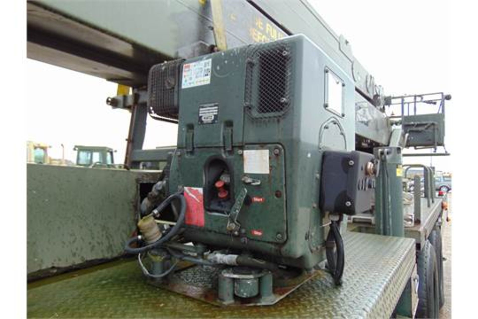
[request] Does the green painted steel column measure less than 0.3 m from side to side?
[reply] Yes
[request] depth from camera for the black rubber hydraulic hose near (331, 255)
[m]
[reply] Estimated at 1.52 m.
